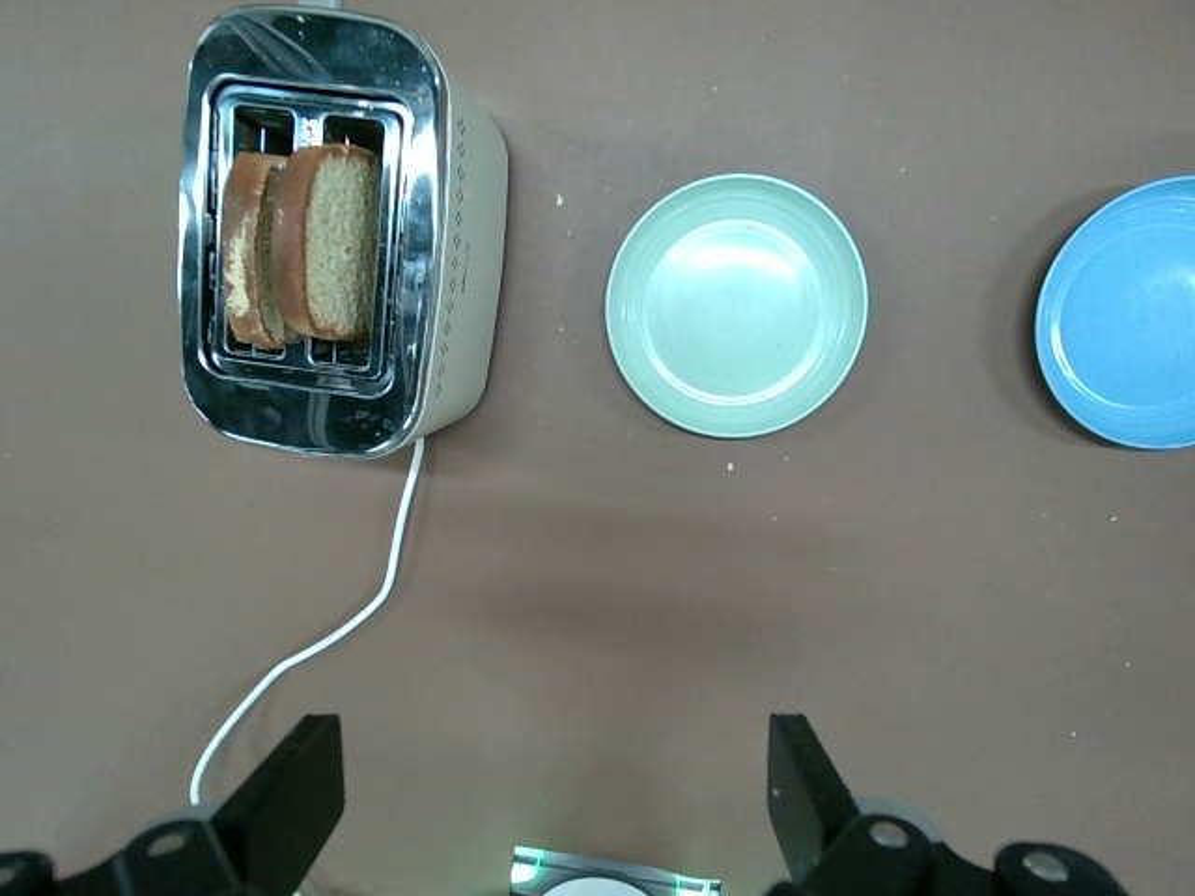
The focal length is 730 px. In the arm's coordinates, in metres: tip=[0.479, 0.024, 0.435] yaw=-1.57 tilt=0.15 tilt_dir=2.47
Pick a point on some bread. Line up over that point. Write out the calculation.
Bread: at (301, 245)
Where the gripper would land: (641, 421)
Offset right in the picture ~ -0.164 m
Offset up in the picture ~ 0.127 m
Picture right, in the arm's axes = (cos(yaw), sin(yaw)) = (cos(-1.57), sin(-1.57)) = (0.001, -1.000)
Picture up, in the arm's axes = (-sin(yaw), cos(yaw)) = (1.000, 0.001)
Move = offset right * picture right + offset up * picture up = -0.164 * (0.001, -1.000) + 0.127 * (1.000, 0.001) = (0.127, 0.164) m
Target = tip + move = (0.479, 0.024) + (0.127, 0.164) = (0.606, 0.188) m
Distance to move = sqrt(0.127**2 + 0.164**2) = 0.207 m
Lined up before the move (within 0.02 m)? 0.207 >= 0.02, so no
